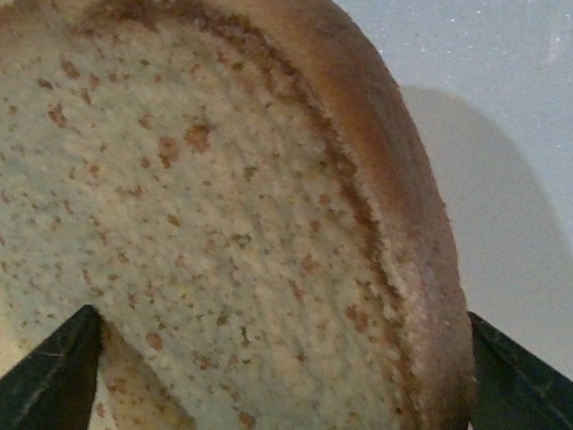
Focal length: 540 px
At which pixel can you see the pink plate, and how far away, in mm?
This photo doesn't show any pink plate.
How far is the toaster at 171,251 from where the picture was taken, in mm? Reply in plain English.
I can't tell, because I don't see any toaster.
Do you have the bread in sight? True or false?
true
